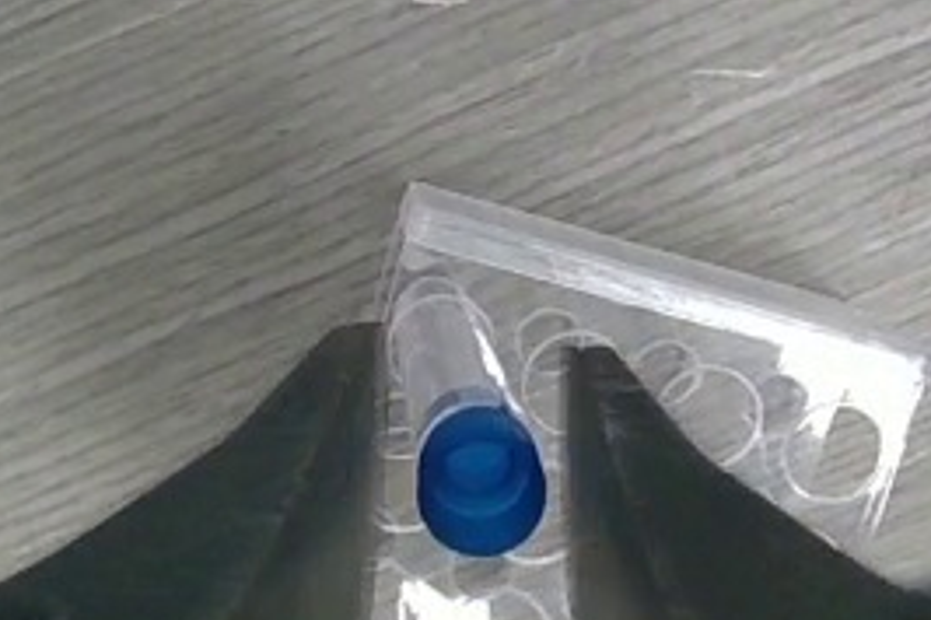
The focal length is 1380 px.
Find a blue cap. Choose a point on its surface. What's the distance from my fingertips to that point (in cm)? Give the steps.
Where the fingertips would meet: pixel (466, 385), depth ≈ 14.9 cm
Blue cap: pixel (481, 492), depth ≈ 13.3 cm
Ahead = object depth - fingertip depth = 13.3 - 14.9 = -1.6 cm
Right of the fingertips ≈ 0.2 cm
Down from the fingertips ≈ 0.8 cm
Total distance = √(ahead² + right² + down²) = √((-1.6)² + 0.2² + 0.8²) = 1.8 cm
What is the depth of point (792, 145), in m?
0.22
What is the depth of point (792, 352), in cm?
19.2
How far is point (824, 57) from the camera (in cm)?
21.6
